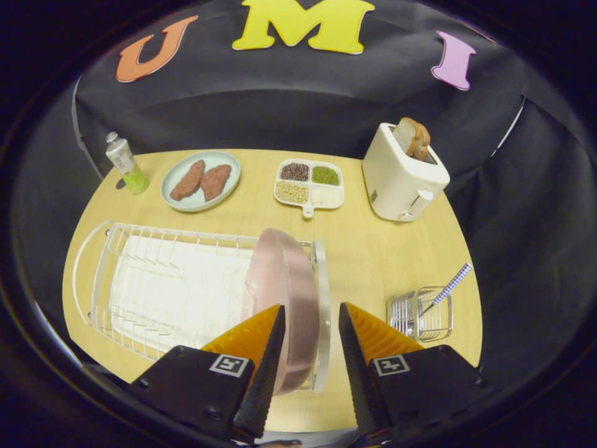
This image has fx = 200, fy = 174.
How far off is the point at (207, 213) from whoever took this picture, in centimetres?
Looks like 40.8 cm.
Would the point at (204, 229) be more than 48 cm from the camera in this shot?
No
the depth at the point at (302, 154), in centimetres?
The camera is 58.3 cm from the point at (302, 154).
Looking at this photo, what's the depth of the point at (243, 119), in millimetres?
Looks like 516 mm.
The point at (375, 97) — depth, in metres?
About 0.440 m.
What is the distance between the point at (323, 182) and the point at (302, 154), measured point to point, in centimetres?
roughly 16.7 cm
